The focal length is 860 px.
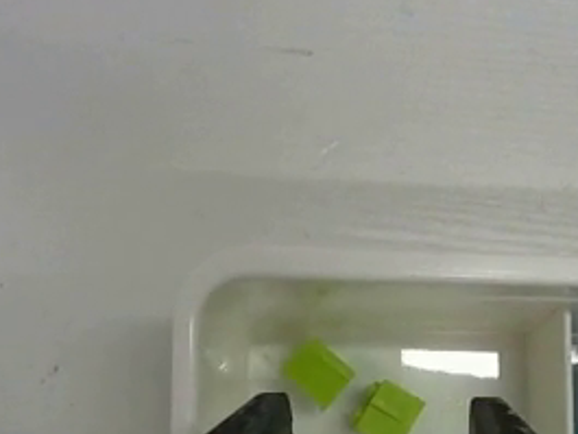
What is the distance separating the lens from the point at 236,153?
0.26m

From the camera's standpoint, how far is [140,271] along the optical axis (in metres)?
0.25

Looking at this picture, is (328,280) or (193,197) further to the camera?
(193,197)

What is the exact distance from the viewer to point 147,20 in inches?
10.47

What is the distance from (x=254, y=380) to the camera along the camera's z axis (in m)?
0.23

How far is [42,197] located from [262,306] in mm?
83

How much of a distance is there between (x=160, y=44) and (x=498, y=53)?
0.10 m

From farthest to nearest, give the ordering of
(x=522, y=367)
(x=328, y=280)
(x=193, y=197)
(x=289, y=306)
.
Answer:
(x=193, y=197)
(x=522, y=367)
(x=289, y=306)
(x=328, y=280)

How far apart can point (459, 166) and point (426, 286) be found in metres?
0.07

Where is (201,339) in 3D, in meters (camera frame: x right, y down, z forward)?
(-0.018, 0.026, 0.183)

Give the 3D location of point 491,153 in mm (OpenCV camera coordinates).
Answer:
(61, -19, 254)

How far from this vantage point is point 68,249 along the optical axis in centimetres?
24.9

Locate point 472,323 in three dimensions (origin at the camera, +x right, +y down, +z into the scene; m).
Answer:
(0.048, 0.028, 0.220)

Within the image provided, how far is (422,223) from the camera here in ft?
0.81

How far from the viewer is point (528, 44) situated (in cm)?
26.2

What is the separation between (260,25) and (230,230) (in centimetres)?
6.3

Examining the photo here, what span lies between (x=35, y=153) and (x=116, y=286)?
0.04 metres

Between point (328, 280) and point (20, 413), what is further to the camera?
point (20, 413)

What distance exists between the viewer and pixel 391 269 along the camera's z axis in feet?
0.60

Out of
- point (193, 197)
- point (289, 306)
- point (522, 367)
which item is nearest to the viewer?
point (289, 306)

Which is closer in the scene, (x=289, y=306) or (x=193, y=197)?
(x=289, y=306)

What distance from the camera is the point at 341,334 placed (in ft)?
0.76

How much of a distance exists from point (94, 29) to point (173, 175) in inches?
1.94
